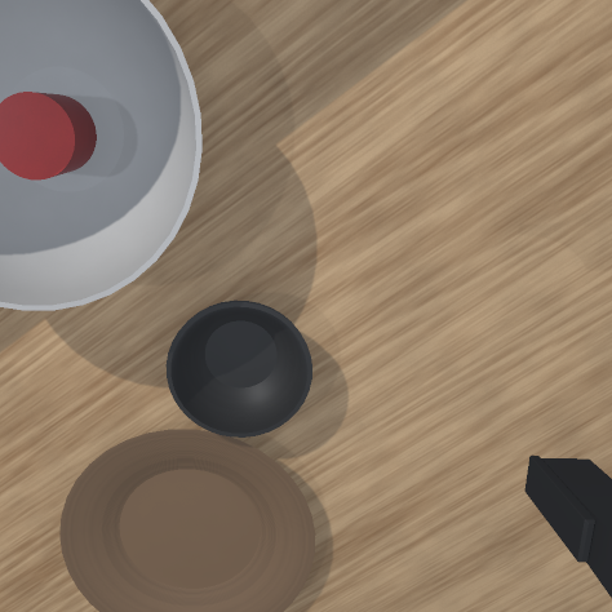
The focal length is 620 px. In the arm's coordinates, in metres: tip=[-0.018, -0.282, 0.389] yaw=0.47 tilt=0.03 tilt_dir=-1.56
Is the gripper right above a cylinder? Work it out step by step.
Cylinder: pixel (41, 134)
Going straight down, the gripper lands at: (248, 193)
Error right in the image ≈ -0.111 m
Error up in the image ≈ 0.035 m
Image right, in the arm's axes = (cos(yaw), sin(yaw)) = (cos(0.47), sin(0.47)) = (0.892, 0.453)
Image up, in the arm's axes = (-sin(yaw), cos(yaw)) = (-0.453, 0.892)
Move = error right · image right + error up · image up = -0.111 · (0.892, 0.453) + 0.035 · (-0.453, 0.892) = (-0.115, -0.019) m
New position = tip + move = (-0.018, -0.282) + (-0.115, -0.019) = (-0.133, -0.301) m
Length of the move = √((-0.115)² + (-0.019)²) = 0.117 m
Lined up (within 0.02 m)? 0.117 ≥ 0.02, so no
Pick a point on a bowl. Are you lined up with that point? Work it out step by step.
Bowl: pixel (239, 368)
Going straight down, the gripper lands at: (248, 193)
Error right in the image ≈ -0.005 m
Error up in the image ≈ -0.118 m
Image right, in the arm's axes = (cos(yaw), sin(yaw)) = (cos(0.47), sin(0.47)) = (0.892, 0.453)
Image up, in the arm's axes = (-sin(yaw), cos(yaw)) = (-0.453, 0.892)
Move = error right · image right + error up · image up = -0.005 · (0.892, 0.453) + (-0.118) · (-0.453, 0.892) = (0.049, -0.108) m
New position = tip + move = (-0.018, -0.282) + (0.049, -0.108) = (0.031, -0.390) m
Length of the move = √(0.049² + (-0.108)²) = 0.119 m
Lined up (within 0.02 m)? 0.119 ≥ 0.02, so no
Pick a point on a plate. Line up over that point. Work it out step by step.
Plate: pixel (187, 527)
Going straight down, the gripper lands at: (248, 193)
Error right in the image ≈ -0.043 m
Error up in the image ≈ -0.245 m
Image right, in the arm's axes = (cos(yaw), sin(yaw)) = (cos(0.47), sin(0.47)) = (0.892, 0.453)
Image up, in the arm's axes = (-sin(yaw), cos(yaw)) = (-0.453, 0.892)
Move = error right · image right + error up · image up = -0.043 · (0.892, 0.453) + (-0.245) · (-0.453, 0.892) = (0.073, -0.238) m
New position = tip + move = (-0.018, -0.282) + (0.073, -0.238) = (0.055, -0.520) m
Length of the move = √(0.073² + (-0.238)²) = 0.249 m
Lined up to begin with (within 0.02 m)? 0.249 ≥ 0.02, so no
